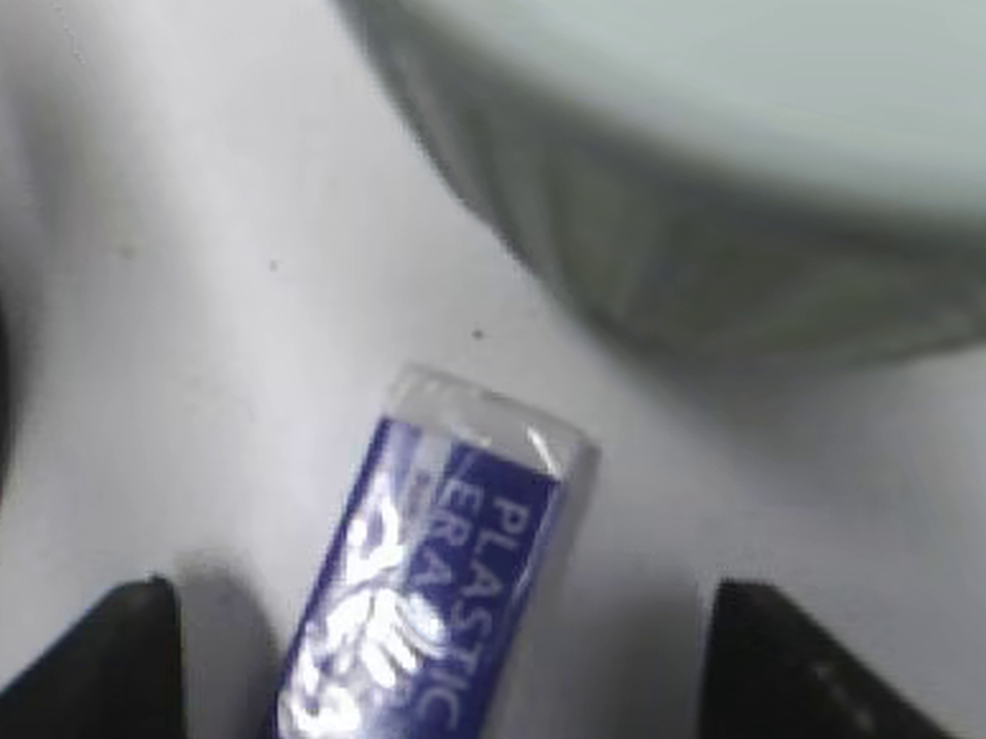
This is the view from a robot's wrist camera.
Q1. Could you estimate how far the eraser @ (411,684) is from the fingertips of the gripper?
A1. Roughly 0.4 cm.

